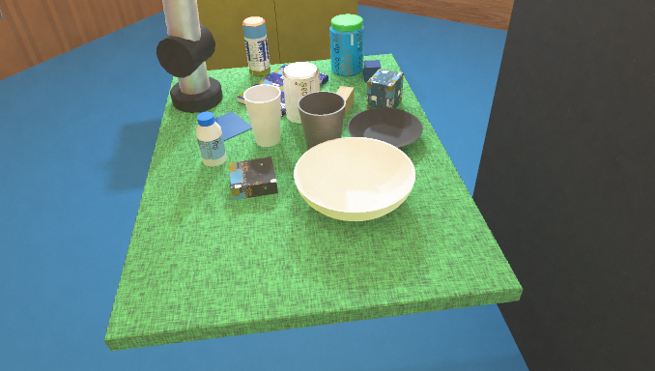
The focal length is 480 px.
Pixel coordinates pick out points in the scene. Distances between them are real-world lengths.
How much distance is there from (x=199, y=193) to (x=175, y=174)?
0.265 feet

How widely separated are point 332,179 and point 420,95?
1849mm

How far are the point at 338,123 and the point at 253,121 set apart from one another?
6.59 inches

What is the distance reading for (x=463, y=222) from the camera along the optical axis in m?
0.769

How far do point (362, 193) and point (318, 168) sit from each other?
0.302 feet

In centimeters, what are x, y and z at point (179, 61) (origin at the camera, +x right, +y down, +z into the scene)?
(-30.7, -25.8, 98.2)

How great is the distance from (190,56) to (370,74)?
412mm

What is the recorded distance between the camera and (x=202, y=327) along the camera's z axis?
63.5 cm

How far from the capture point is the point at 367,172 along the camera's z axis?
859 millimetres

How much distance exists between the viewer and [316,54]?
6.501 ft

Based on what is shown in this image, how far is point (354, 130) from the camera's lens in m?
0.950

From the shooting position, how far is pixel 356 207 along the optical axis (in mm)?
798

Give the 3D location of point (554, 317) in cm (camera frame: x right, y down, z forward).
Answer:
(55.9, 32.5, 120.5)

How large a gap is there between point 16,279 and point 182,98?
44.58 inches

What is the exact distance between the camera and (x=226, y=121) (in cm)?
102.0

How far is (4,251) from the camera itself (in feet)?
5.831

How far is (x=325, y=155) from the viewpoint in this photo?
0.859 m

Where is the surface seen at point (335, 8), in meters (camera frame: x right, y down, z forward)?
(0.033, -0.699, 1.876)

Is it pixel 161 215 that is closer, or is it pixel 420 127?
pixel 161 215
